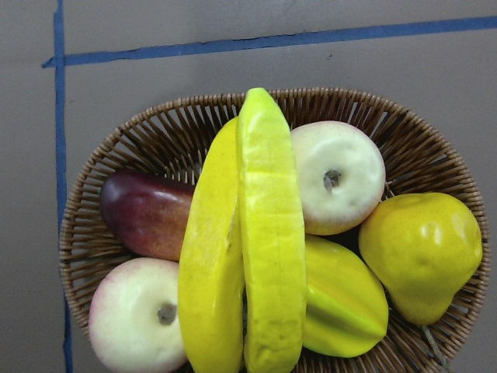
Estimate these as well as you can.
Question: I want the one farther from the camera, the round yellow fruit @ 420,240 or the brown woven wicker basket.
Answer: the brown woven wicker basket

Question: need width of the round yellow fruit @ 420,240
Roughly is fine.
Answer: 68 millimetres

